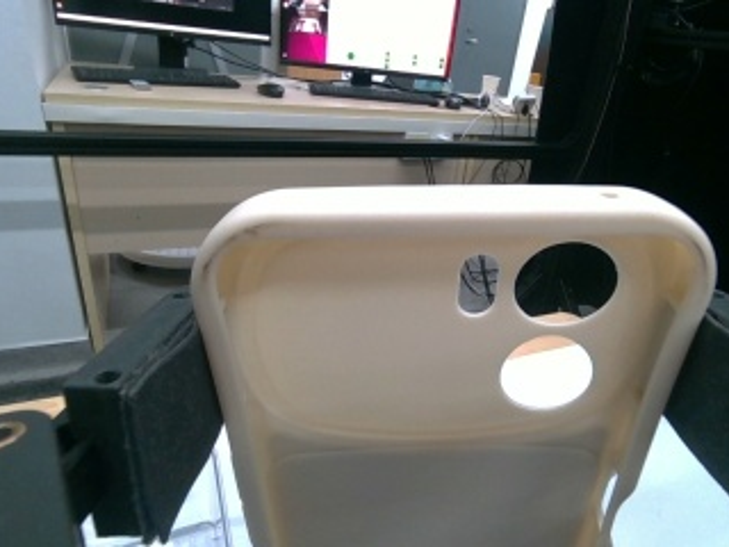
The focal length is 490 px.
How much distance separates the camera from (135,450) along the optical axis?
65mm

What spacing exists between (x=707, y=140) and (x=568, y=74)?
0.419m

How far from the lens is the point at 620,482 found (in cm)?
8.8

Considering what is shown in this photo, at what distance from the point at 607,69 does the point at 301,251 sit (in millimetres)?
1511

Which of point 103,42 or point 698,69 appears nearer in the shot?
point 698,69

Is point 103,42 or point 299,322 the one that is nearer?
point 299,322

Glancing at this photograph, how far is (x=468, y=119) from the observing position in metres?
1.617

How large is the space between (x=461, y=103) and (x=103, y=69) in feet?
3.684

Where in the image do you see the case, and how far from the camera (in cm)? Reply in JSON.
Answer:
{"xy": [440, 377], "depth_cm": 8.4}

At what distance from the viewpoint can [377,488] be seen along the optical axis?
9.3cm

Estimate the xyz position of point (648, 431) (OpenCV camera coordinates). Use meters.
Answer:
(0.049, 0.027, 0.082)

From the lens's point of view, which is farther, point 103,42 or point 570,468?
point 103,42

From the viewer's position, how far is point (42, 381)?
1.409 metres

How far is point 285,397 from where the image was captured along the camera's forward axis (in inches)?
3.33

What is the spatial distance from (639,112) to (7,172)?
1.663 m

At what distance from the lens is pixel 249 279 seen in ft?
0.247

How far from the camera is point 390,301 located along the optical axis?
0.078 meters

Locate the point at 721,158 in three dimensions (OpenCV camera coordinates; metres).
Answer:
(0.954, -0.308, 1.266)
